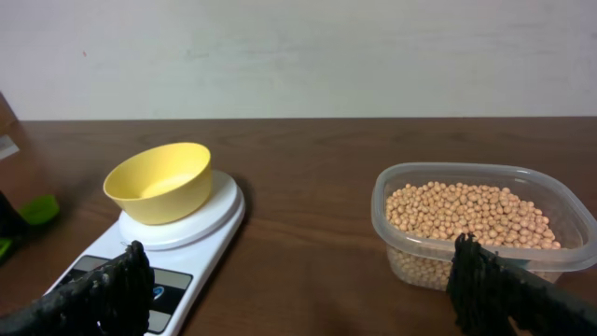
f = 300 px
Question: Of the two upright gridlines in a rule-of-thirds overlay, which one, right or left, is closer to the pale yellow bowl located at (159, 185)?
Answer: Left.

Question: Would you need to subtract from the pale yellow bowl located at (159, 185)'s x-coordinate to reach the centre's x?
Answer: No.

